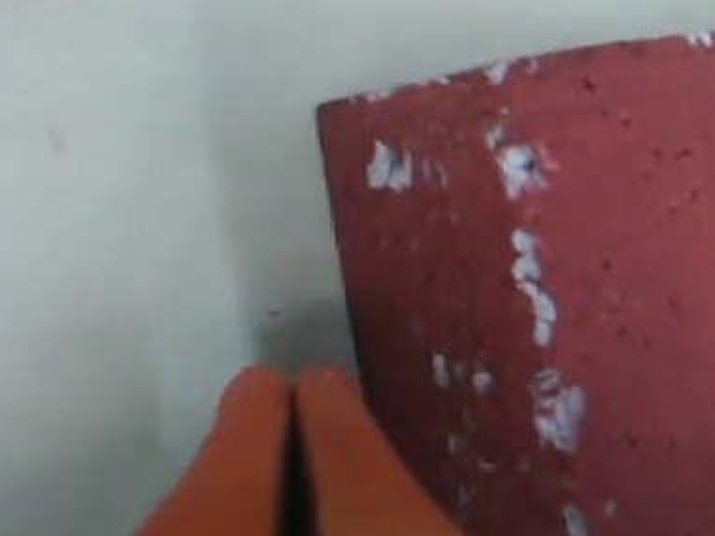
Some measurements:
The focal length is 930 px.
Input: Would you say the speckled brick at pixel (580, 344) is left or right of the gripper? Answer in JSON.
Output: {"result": "right"}
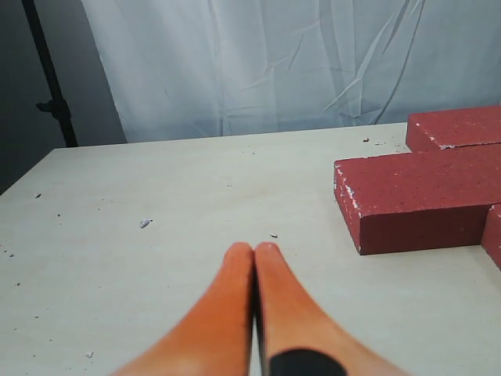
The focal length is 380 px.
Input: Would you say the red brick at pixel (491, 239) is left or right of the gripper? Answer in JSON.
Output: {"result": "right"}
